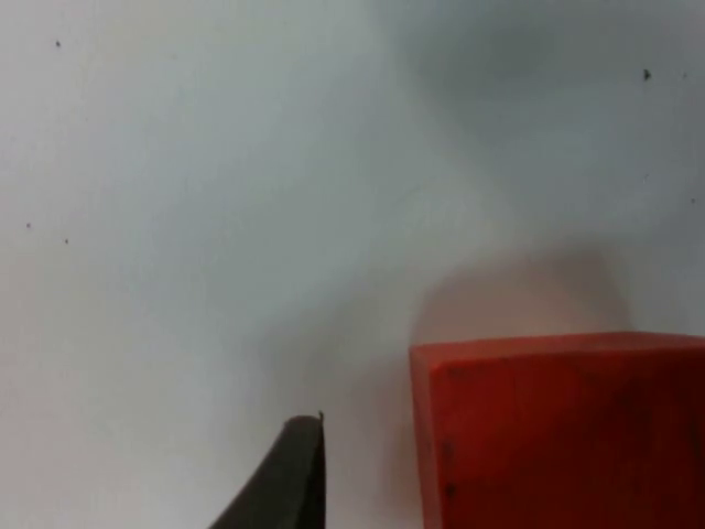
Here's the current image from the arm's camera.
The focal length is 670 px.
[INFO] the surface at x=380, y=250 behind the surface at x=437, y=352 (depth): 2.6 cm
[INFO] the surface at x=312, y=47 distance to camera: 14.6 cm
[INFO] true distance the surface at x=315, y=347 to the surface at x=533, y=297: 4.7 cm
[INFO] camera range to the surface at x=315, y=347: 14.1 cm
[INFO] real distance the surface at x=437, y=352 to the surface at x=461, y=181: 4.4 cm
